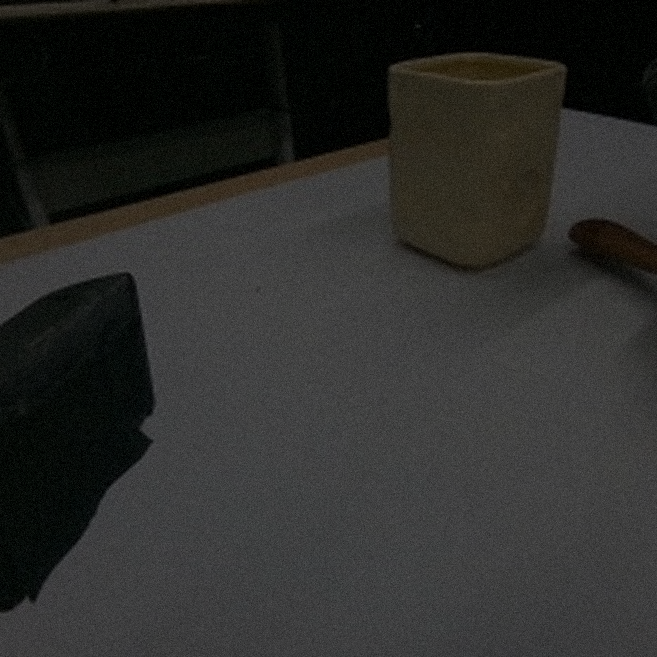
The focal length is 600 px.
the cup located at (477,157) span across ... 97 millimetres
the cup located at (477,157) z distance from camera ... 320 millimetres
